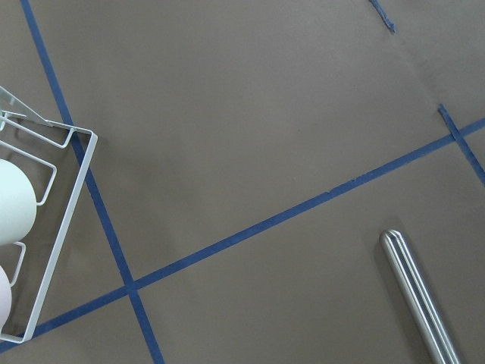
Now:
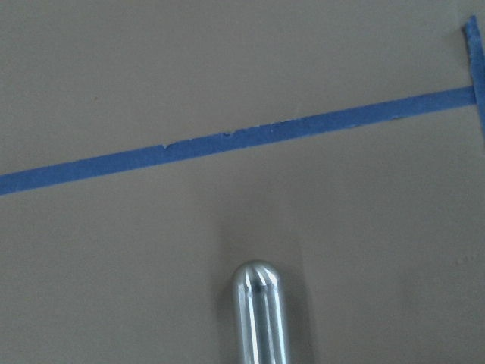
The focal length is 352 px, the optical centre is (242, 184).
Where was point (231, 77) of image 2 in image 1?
[347, 155]
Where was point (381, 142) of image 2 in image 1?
[421, 166]
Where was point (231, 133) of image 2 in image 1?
[355, 179]
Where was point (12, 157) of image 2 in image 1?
[263, 213]
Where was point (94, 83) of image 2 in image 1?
[289, 172]
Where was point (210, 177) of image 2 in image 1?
[352, 200]
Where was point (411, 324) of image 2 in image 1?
[463, 244]
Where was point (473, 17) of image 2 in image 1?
[441, 104]
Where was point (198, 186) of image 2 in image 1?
[348, 205]
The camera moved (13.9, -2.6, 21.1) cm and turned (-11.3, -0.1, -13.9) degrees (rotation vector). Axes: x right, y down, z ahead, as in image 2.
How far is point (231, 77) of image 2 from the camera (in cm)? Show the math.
Match in image 1: (347, 155)
Lens distortion: small
Corrected for the turn = (347, 155) rotated by (11.3, 0.1, 13.9) degrees = (363, 111)
Parallax in x = 363 − 231 = 132 px
Pixels from centre = 363 − 242 = 121 px
Depth = (focal length × move right − pixels from centre × move ahead) / parallax = (352 × 13.9 − 121 × 21.1) / 132 = (4892.8 − 2553.1) / 132 = 2339.7 / 132 = 17.7 cm
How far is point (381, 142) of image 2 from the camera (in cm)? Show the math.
Match in image 1: (421, 166)
Lens distortion: small
Corrected for the turn = (421, 166) rotated by (11.3, 0.1, 13.9) degrees = (432, 141)
Parallax in x = 432 − 381 = 51 px
Pixels from centre = 432 − 242 = 190 px
Depth = (focal length × move right − pixels from centre × move ahead) / parallax = (352 × 13.9 − 190 × 21.1) / 51 = (4892.8 − 4009) / 51 = 883.8 / 51 = 17.3 cm
